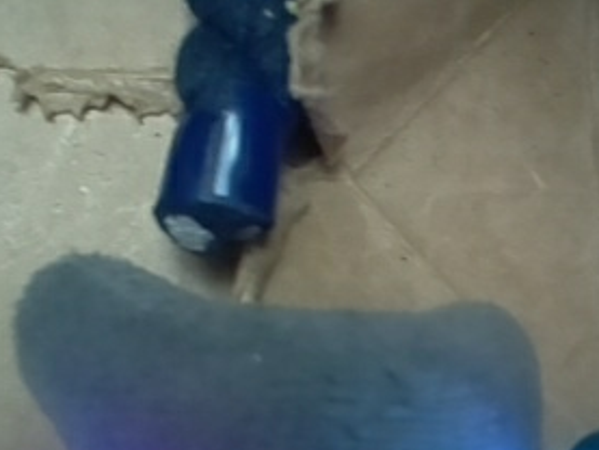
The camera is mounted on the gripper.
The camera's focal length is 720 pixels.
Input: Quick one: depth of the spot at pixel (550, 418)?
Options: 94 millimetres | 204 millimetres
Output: 94 millimetres
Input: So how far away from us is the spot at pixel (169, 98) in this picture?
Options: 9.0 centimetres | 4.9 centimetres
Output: 9.0 centimetres
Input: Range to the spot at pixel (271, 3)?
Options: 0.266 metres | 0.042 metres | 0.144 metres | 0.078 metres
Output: 0.078 metres
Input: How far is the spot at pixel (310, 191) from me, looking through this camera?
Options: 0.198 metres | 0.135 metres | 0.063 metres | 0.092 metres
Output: 0.092 metres
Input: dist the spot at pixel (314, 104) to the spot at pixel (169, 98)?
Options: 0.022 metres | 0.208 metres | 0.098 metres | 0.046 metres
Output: 0.022 metres
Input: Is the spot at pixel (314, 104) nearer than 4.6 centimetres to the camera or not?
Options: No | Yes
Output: No
